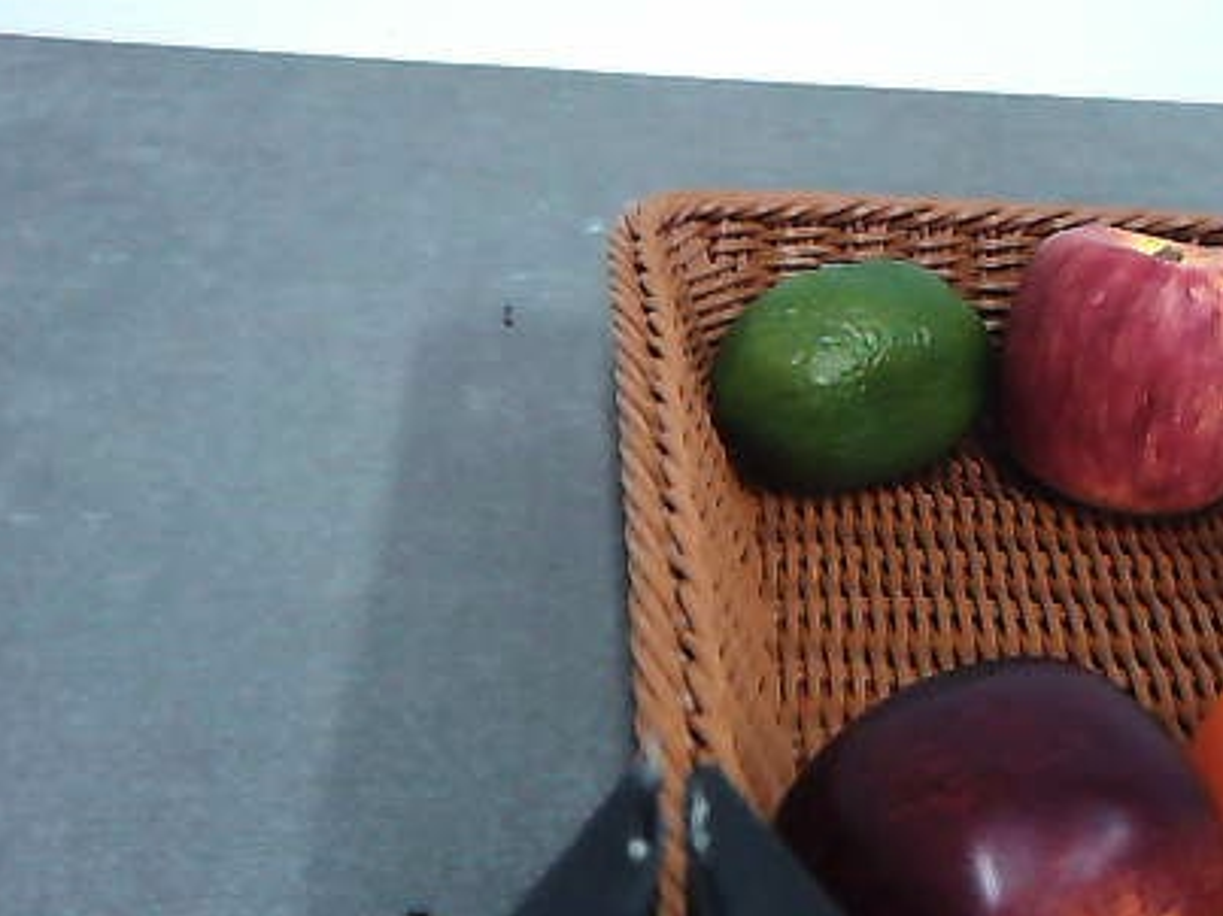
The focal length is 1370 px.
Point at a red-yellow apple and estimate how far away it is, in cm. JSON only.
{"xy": [1148, 347], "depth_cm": 32.8}
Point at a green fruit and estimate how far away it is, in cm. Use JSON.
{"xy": [851, 374], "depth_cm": 33.4}
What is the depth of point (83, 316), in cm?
44.4
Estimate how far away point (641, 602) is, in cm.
24.0
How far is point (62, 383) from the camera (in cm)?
40.8
